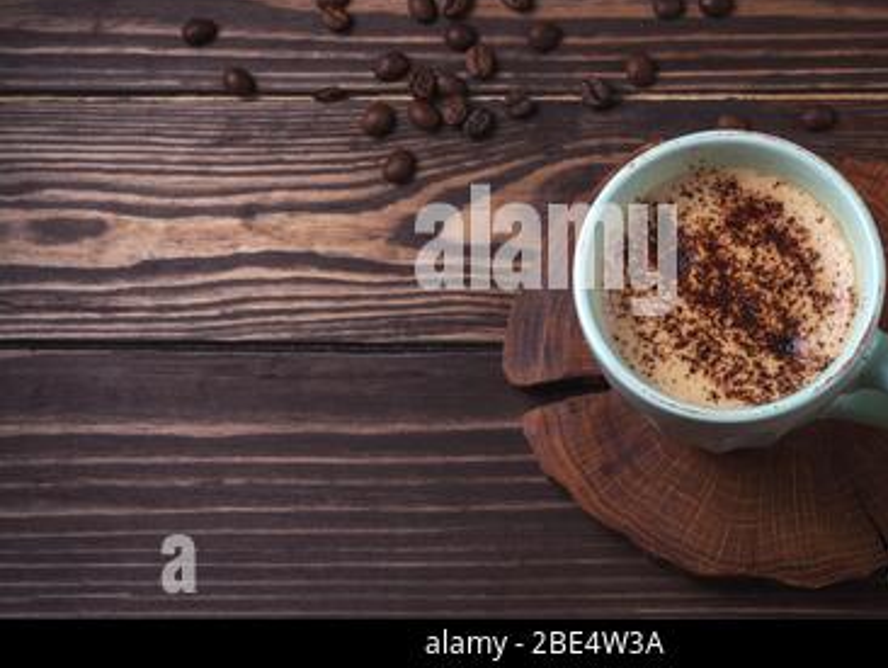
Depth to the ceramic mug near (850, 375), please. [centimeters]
57.2cm

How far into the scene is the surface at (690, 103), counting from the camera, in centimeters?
70.0cm

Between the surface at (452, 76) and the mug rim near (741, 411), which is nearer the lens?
the mug rim near (741, 411)

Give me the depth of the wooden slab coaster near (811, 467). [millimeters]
642mm

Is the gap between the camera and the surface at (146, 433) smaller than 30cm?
nope

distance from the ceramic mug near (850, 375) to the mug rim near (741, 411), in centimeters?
3.2cm

